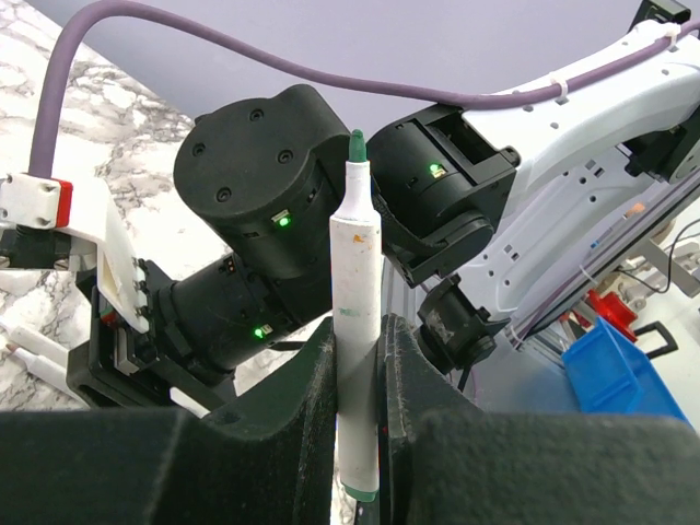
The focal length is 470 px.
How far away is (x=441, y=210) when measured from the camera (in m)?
0.236

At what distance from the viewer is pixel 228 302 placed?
245 mm

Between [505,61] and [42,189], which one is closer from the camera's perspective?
[42,189]

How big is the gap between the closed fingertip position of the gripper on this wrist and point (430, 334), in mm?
388

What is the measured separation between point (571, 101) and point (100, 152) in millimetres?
475

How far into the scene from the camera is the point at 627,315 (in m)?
1.347

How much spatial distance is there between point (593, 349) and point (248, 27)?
0.802 meters

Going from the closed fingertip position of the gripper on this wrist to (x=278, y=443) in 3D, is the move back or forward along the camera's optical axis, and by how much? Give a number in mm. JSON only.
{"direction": "back", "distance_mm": 95}

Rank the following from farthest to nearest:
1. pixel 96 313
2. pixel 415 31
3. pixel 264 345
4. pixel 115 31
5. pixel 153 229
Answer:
pixel 115 31, pixel 415 31, pixel 153 229, pixel 264 345, pixel 96 313

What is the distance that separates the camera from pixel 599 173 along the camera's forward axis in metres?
0.393

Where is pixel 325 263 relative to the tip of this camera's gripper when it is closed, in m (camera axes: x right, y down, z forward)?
(-0.015, -0.020, 0.076)

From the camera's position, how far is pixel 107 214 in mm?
215

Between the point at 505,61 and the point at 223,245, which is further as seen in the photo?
the point at 505,61

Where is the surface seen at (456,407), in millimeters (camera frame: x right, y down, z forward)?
(18, 24, 77)

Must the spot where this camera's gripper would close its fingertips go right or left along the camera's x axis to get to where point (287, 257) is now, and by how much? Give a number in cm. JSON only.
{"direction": "left", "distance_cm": 3.1}

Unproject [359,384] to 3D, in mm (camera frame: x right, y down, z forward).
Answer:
(3, 32, 122)

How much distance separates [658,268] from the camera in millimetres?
756

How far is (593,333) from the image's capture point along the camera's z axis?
881 mm

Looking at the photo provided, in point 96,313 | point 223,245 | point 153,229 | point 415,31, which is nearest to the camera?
point 96,313

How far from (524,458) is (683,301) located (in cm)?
305.1

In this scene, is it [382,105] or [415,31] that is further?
[382,105]

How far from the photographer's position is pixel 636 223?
2.398 feet

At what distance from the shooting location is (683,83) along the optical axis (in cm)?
28.3

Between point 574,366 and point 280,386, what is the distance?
0.928m

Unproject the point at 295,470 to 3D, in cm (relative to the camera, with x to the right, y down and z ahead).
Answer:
(-0.7, 2.7, 6.2)

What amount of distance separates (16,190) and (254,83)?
0.582m

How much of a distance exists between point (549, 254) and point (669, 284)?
0.489m
